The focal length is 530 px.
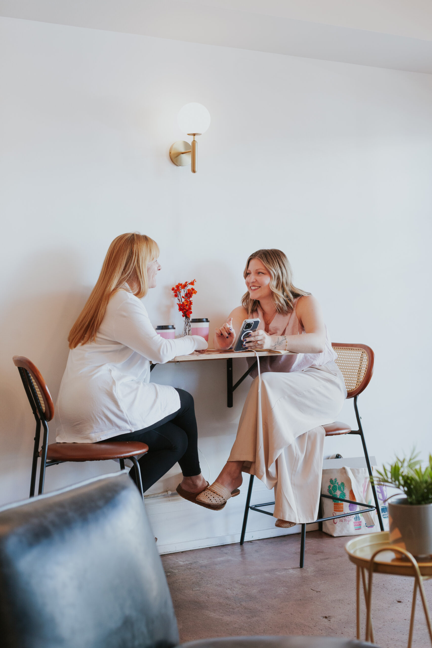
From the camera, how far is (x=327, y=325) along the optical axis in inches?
118

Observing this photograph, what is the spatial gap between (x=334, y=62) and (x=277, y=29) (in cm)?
55

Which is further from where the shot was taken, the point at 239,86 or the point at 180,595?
the point at 239,86

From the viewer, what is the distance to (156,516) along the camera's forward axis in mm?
2562

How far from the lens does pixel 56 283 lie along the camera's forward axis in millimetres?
2471

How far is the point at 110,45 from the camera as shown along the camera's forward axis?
2.58 metres

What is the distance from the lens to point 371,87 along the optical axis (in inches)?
125

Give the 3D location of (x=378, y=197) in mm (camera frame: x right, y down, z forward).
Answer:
(981, -764, 3176)

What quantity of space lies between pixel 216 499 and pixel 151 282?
1.02 meters

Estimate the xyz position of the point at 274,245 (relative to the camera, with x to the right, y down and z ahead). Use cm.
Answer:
(32, -43, 289)

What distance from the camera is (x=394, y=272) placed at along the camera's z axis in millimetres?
3203

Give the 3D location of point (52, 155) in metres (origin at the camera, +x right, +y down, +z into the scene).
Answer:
(-0.76, -0.79, 2.47)

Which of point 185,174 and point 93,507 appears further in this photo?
point 185,174

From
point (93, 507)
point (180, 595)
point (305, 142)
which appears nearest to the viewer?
point (93, 507)

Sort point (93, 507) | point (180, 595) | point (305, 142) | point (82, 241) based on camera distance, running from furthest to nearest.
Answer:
point (305, 142)
point (82, 241)
point (180, 595)
point (93, 507)

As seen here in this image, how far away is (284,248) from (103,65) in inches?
50.9

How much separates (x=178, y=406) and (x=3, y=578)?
4.95ft

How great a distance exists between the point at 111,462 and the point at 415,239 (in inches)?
87.7

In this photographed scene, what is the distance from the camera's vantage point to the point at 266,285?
104 inches

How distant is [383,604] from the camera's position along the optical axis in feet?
6.55

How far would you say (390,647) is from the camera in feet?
5.59

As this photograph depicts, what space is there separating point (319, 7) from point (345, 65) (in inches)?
20.8

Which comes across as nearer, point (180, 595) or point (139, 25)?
point (180, 595)
